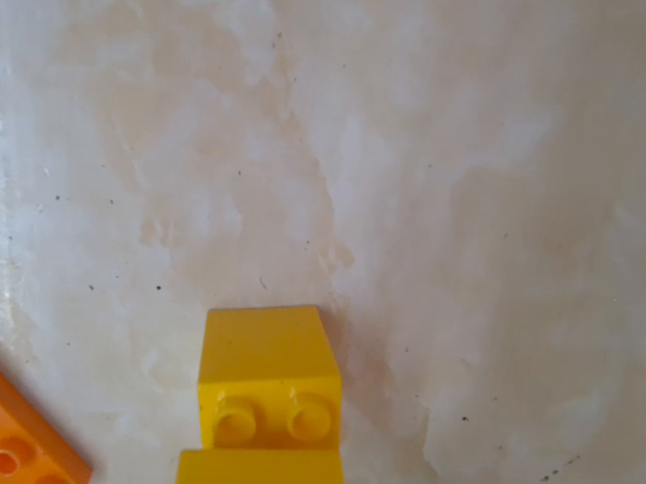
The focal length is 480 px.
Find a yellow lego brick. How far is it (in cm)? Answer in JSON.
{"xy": [270, 373], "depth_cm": 10.8}
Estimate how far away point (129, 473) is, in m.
0.161
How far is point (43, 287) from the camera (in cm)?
13.6
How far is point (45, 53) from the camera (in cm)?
11.4
